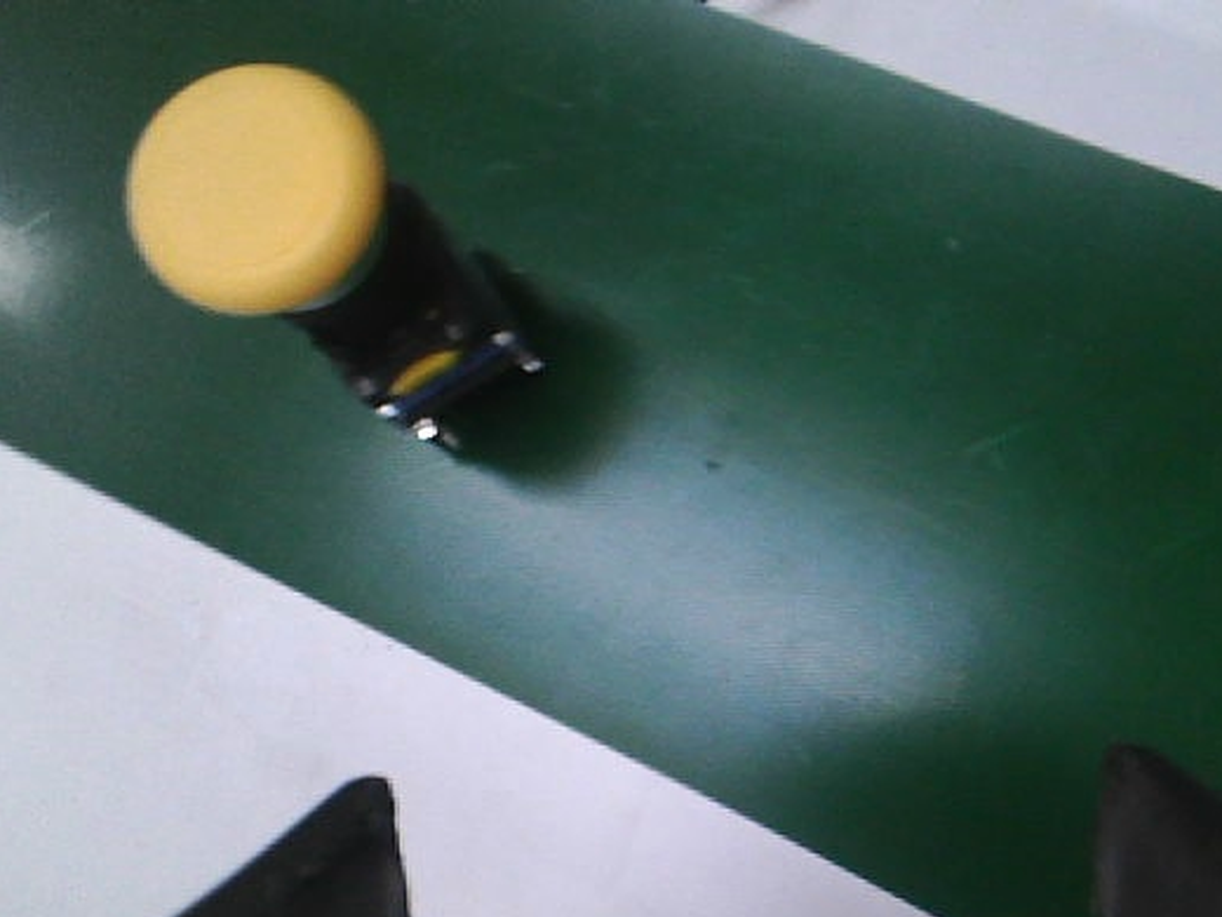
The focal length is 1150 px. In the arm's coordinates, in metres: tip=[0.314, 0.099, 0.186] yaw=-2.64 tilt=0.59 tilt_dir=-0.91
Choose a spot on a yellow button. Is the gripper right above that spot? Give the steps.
Yellow button: at (254, 191)
Going straight down, the gripper lands at: (825, 827)
Error right in the image: about -0.069 m
Error up in the image: about 0.088 m
Image right, in the arm's axes = (cos(yaw), sin(yaw)) = (cos(-2.64), sin(-2.64)) = (-0.877, -0.481)
Image up, in the arm's axes = (-sin(yaw), cos(yaw)) = (0.481, -0.877)
Move = error right * image right + error up * image up = -0.069 * (-0.877, -0.481) + 0.088 * (0.481, -0.877) = (0.103, -0.044) m
Goal = tip + move = (0.314, 0.099) + (0.103, -0.044) = (0.417, 0.055) m
Distance to move = sqrt(0.103^2 + (-0.044)^2) = 0.112 m
Lined up (within 0.02 m)? 0.112 >= 0.02, so no
